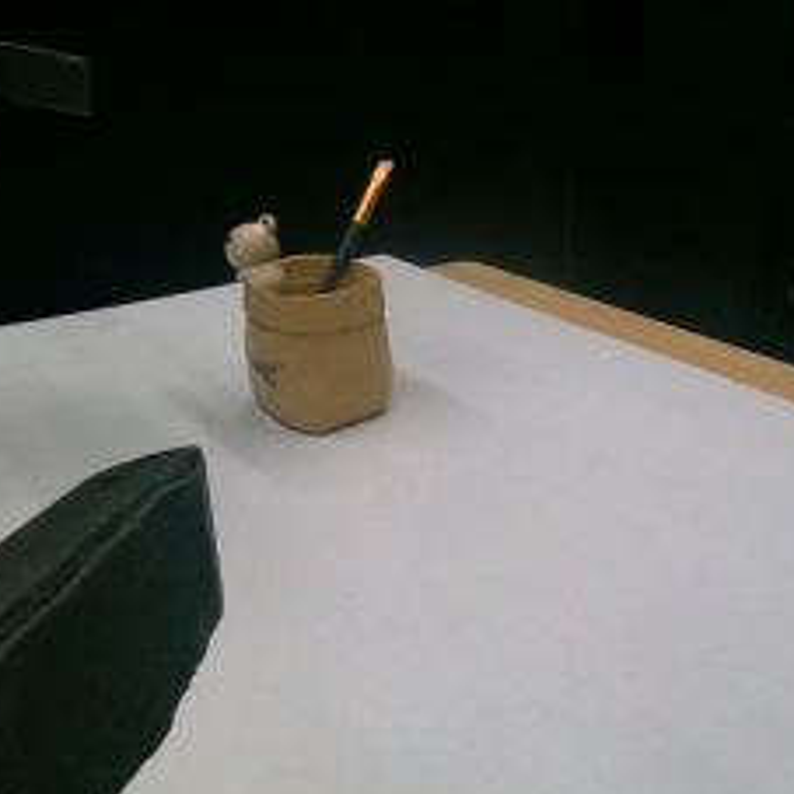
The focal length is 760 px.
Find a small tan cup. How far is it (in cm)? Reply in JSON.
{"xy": [320, 358], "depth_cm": 38.8}
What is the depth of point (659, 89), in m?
1.629
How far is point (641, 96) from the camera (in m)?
1.620
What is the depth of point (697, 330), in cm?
174.0
